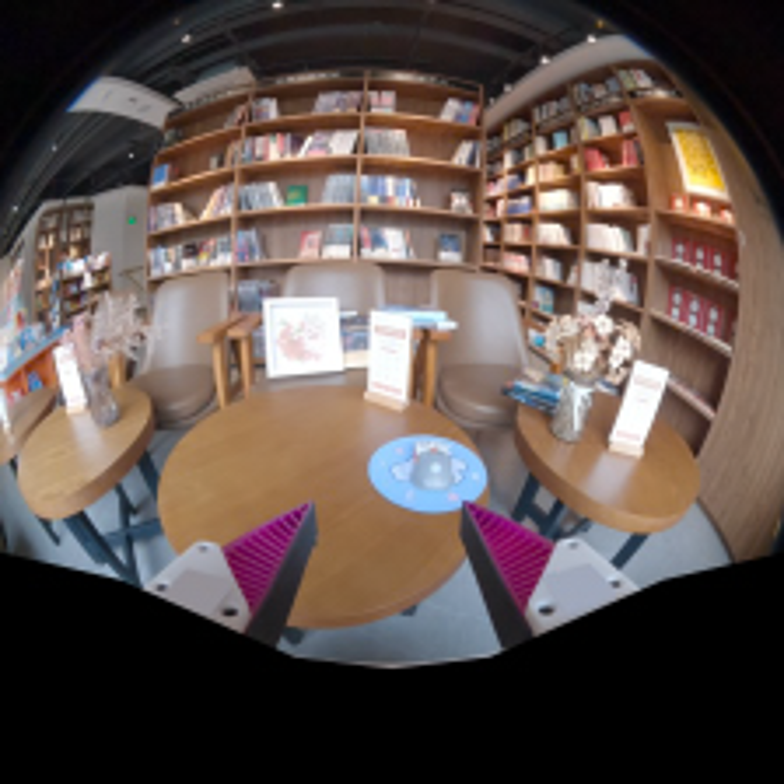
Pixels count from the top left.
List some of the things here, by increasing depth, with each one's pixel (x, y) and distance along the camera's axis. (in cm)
1. white sign with wooden base: [645, 386]; 49.3 cm
2. blue round mat: [390, 467]; 51.8 cm
3. glass vase: [575, 397]; 56.8 cm
4. white sign with wooden base: [390, 344]; 67.1 cm
5. brown leather chair: [183, 372]; 105.6 cm
6. white framed picture: [302, 334]; 108.2 cm
7. brown leather chair: [358, 288]; 123.9 cm
8. brown leather chair: [488, 351]; 134.0 cm
9. book: [295, 194]; 181.2 cm
10. book: [460, 201]; 187.0 cm
11. book: [337, 243]; 188.2 cm
12. book: [309, 246]; 203.8 cm
13. book: [449, 246]; 205.0 cm

